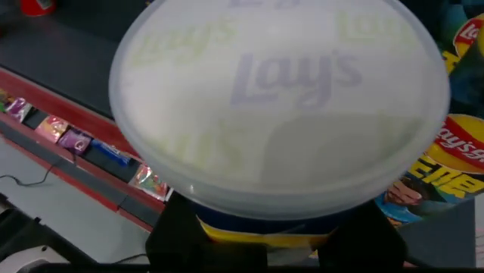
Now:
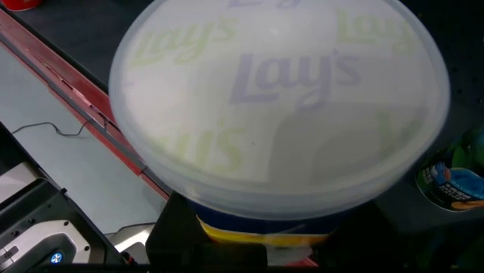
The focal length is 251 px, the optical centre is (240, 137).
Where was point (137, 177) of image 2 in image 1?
[114, 213]
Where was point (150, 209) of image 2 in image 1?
[135, 242]
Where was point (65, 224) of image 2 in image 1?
[43, 249]
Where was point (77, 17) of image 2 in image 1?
[35, 44]
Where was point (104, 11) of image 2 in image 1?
[63, 37]
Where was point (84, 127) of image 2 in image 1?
[49, 172]
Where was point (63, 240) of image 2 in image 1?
[43, 267]
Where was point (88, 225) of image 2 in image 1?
[70, 247]
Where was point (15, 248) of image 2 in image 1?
out of view
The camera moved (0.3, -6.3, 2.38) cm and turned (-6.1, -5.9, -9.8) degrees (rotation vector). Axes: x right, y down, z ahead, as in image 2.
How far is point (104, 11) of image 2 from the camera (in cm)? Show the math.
In image 1: (63, 37)
Lens distortion: small
Without the rotation = (63, 37) rotated by (6.1, 5.9, 9.8) degrees = (112, -15)
Parallax in y = -15 - 11 = -26 px
Pixels from centre = -15 - 137 = -152 px
Depth = (focal length · move down - pixels from centre · move ahead) / parallax = (251 · (-6.3) - (-152) · 2.38) / (-26) = (-1581.3 - (-361.76)) / (-26) = -1219.54 / (-26) = 46.9 cm
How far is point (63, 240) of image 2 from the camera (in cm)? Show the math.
In image 1: (43, 267)
Lens distortion: small
Without the rotation = (43, 267) rotated by (6.1, 5.9, 9.8) degrees = (74, 198)
Parallax in y = 198 - 240 = -42 px
Pixels from centre = 198 - 137 = 61 px
Depth = (focal length · move down - pixels from centre · move ahead) / parallax = (251 · (-6.3) - 61 · 2.38) / (-42) = (-1581.3 - 145.18) / (-42) = -1726.48 / (-42) = 41.1 cm
